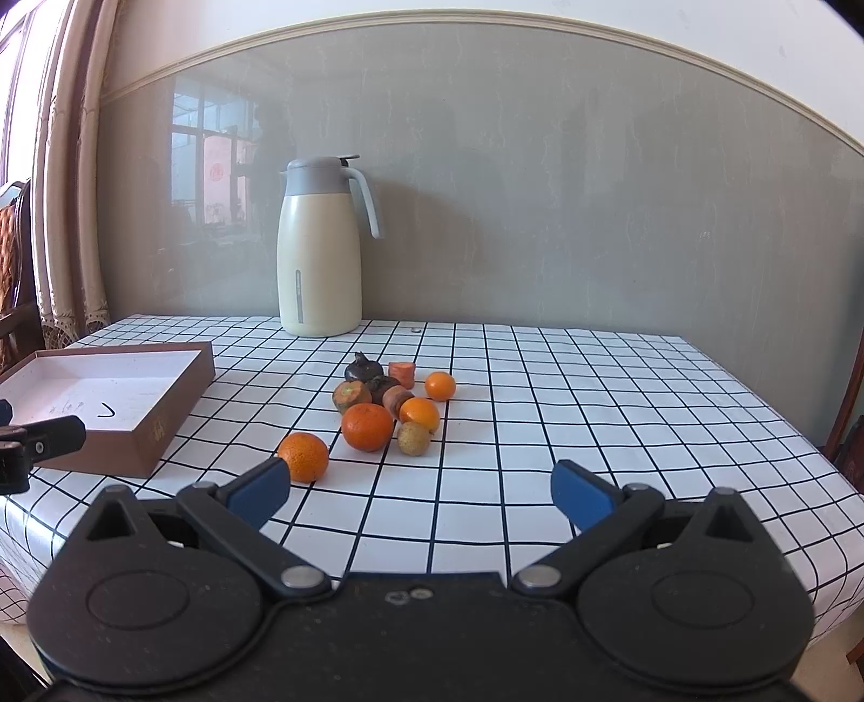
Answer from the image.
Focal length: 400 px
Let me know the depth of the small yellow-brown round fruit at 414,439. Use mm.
roughly 325 mm
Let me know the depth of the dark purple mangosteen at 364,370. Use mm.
roughly 445 mm
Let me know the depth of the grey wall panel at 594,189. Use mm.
roughly 596 mm
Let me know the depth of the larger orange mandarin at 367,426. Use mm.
roughly 327 mm
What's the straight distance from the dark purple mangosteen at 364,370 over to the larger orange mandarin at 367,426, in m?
roughly 0.127 m
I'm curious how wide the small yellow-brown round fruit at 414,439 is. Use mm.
roughly 27 mm
